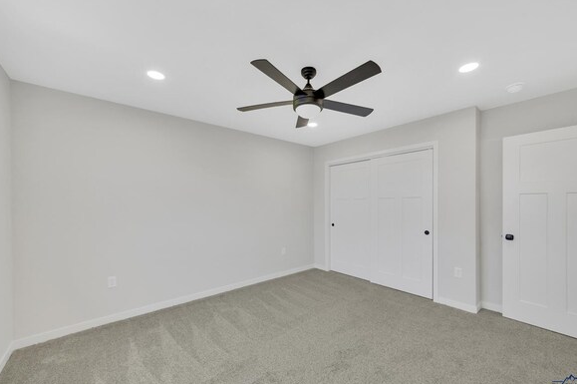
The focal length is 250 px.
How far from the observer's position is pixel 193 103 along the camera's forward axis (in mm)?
2909

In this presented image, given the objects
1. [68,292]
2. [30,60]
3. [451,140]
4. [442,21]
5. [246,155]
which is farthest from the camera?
[246,155]

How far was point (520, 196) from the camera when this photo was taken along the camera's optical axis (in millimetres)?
2724

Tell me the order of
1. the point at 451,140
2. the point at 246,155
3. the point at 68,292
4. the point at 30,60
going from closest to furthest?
1. the point at 30,60
2. the point at 68,292
3. the point at 451,140
4. the point at 246,155

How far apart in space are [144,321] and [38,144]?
2.12 m

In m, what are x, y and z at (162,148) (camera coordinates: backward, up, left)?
(-3.21, 0.56, 1.60)

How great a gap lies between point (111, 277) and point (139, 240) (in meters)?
0.47

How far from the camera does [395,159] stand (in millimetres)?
3790

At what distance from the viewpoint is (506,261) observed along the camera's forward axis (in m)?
2.79

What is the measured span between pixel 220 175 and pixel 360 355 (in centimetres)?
283

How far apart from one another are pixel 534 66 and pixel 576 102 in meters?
0.95

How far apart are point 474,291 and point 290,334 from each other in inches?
88.9

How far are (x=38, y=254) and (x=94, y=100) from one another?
65.4 inches

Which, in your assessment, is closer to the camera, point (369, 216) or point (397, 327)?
point (397, 327)

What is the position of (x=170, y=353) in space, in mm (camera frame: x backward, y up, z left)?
(-2210, -1428, 1038)

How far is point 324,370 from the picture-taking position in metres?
1.97

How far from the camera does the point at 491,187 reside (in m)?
2.99

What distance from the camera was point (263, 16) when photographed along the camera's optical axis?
1560 millimetres

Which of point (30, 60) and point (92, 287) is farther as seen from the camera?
point (92, 287)

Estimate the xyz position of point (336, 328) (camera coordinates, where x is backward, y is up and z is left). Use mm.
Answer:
(-2621, -1442, -508)

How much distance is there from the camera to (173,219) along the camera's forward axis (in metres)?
3.27

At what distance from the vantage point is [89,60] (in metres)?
2.05

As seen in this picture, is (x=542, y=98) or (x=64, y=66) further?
(x=542, y=98)
